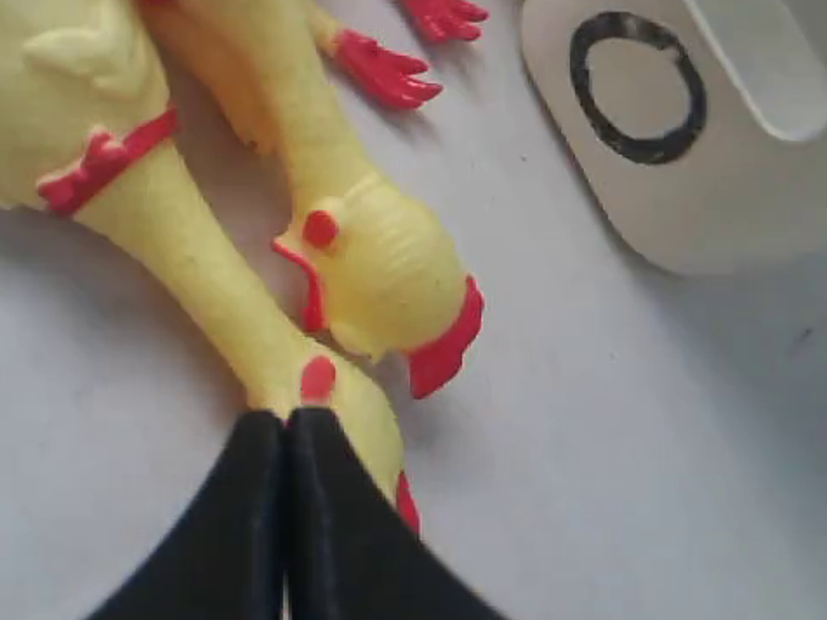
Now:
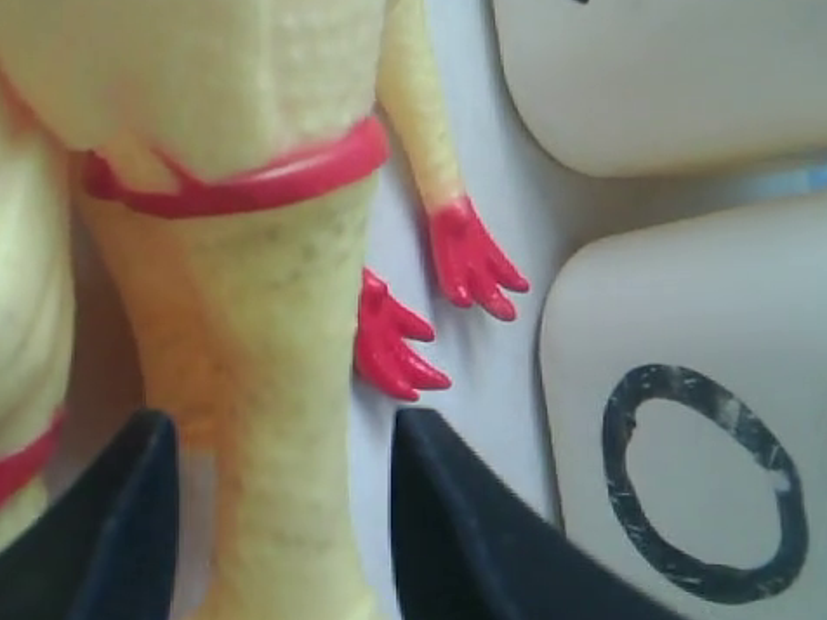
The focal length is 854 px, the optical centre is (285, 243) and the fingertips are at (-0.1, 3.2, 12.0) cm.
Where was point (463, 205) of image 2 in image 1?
out of view
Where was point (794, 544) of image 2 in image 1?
[697, 90]
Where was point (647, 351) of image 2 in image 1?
[576, 17]
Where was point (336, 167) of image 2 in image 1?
out of view
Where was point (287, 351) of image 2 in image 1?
[269, 39]
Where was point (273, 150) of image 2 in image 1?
out of view
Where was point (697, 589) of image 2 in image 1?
[662, 158]
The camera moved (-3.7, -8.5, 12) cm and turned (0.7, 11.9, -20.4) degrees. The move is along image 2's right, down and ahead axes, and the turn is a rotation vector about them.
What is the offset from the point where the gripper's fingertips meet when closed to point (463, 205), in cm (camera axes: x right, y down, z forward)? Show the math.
In image 1: out of view, so can't triangulate
Depth ≈ 25.8 cm
Right of the camera = (x - centre x) * depth / focal length = (463 - 285) * 25.8 / 854 = 5.4 cm
Down from the camera = (y - centre y) * depth / focal length = (205 - 243) * 25.8 / 854 = -1.1 cm
Offset = (right, down, depth) - fingertips = (5.4, -1.1, 25.8) - (-0.1, 3.2, 12.0) = (5.5, -4.3, 13.8) cm
Between the fingers? no
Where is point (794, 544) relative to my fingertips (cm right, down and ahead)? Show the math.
In image 1: (697, 90)
Lens distortion: small
Corrected for the turn = (697, 90) rotated by (-0.7, -11.9, 20.4) degrees = (521, 223)
Parallax in y = 223 - 544 = -321 px
Pixels from centre = 223 - 243 = -20 px
Depth = (focal length * move down - pixels from centre * move ahead) / parallax = (854 * (-8.5) - (-20) * 12) / (-321) = (-7259 - (-240)) / (-321) = -7019 / (-321) = 21.9 cm
Right of the camera ≈ 12.9 cm
Down from the camera ≈ 7.6 cm
Offset = (right, down, depth) - fingertips = (12.9, 7.6, 21.9) - (-0.1, 3.2, 12.0) = (13.0, 4.4, 9.9) cm
Between the fingers? no
